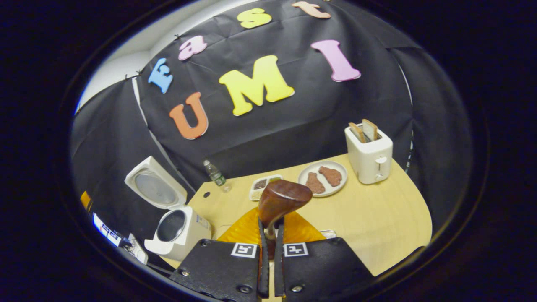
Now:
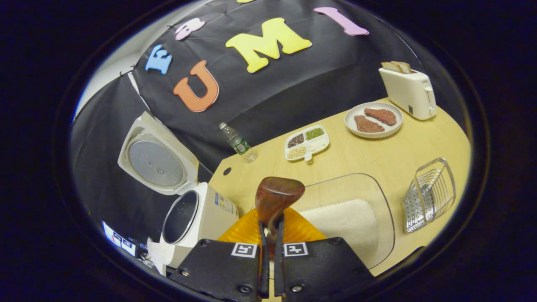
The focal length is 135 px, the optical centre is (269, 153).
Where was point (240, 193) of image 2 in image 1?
[213, 215]
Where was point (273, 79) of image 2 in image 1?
[254, 124]
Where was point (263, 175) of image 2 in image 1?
[231, 206]
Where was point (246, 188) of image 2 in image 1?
[218, 212]
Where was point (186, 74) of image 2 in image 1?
[182, 100]
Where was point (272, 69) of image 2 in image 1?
[254, 115]
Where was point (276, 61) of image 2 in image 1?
[259, 108]
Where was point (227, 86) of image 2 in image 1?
[215, 123]
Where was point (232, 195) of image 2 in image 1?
[207, 215]
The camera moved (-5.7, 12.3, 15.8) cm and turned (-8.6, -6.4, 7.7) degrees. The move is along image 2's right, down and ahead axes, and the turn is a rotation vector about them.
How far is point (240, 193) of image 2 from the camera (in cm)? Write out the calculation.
Same point in image 1: (213, 215)
Lens distortion: too large to triangulate
Depth by eye ≈ 45.8 cm
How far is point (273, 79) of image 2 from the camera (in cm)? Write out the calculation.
Same point in image 1: (254, 124)
Lens distortion: too large to triangulate
Depth by eye ≈ 55.6 cm
